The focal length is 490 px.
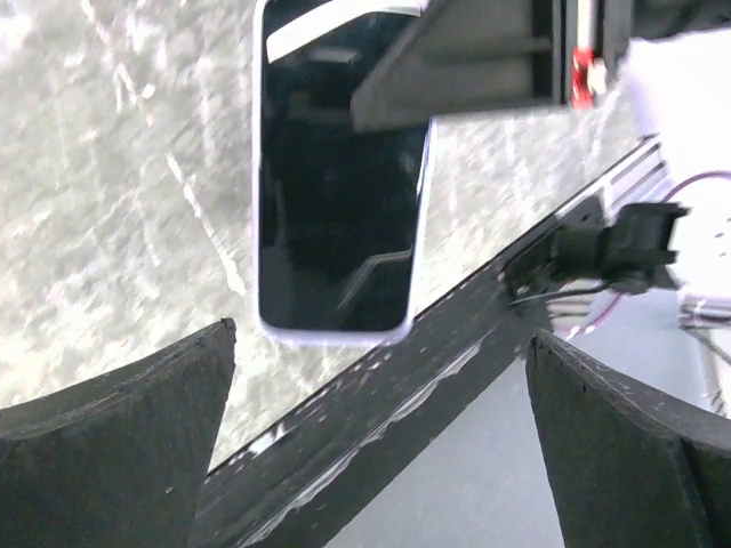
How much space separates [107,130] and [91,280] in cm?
9.6

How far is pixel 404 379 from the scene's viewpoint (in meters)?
0.461

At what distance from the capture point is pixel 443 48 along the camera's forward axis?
187 mm

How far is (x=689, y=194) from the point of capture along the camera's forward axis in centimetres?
70.4

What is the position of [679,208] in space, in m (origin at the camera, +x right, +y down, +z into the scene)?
(0.299, -0.063, 0.447)

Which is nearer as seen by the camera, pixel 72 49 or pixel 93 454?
pixel 93 454

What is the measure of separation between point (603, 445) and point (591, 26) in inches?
6.08

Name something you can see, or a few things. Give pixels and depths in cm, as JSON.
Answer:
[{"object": "pale lavender phone case", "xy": [331, 335], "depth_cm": 23.3}]

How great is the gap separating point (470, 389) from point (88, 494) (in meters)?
0.456

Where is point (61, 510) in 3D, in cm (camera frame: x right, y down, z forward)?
(-4.5, 3.5, 7.6)

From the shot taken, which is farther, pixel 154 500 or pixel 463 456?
pixel 463 456

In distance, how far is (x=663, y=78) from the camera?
0.650 meters

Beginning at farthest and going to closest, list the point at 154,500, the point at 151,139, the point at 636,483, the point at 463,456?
the point at 463,456 > the point at 151,139 > the point at 154,500 > the point at 636,483

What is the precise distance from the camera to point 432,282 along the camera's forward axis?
1.562 feet

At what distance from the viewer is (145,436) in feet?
0.327

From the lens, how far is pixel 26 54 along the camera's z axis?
0.302 m

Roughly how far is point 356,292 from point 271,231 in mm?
47

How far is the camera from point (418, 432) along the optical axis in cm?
46.9
